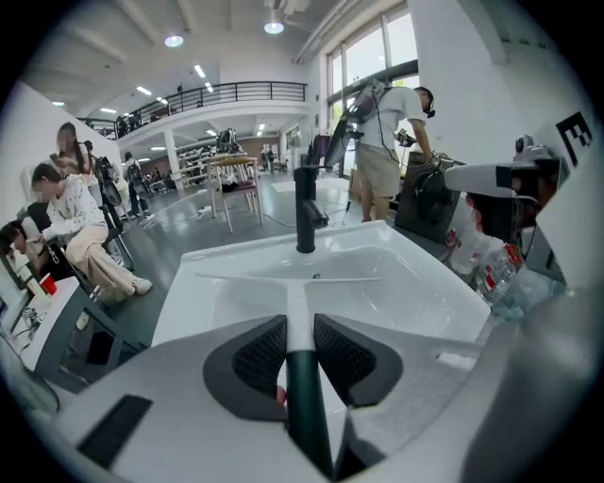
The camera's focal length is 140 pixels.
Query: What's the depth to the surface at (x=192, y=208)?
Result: 212.5 cm
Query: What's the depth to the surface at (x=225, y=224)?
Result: 157.6 cm
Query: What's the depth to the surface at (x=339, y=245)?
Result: 34.8 cm
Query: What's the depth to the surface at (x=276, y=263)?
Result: 30.0 cm
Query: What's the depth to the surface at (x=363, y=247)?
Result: 34.4 cm
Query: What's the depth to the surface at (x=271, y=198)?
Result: 233.3 cm
